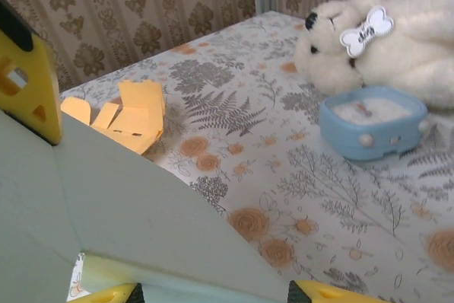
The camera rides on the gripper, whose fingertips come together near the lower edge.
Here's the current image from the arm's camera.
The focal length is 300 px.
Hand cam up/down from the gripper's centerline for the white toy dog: up
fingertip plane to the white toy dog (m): 0.29
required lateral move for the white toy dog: right
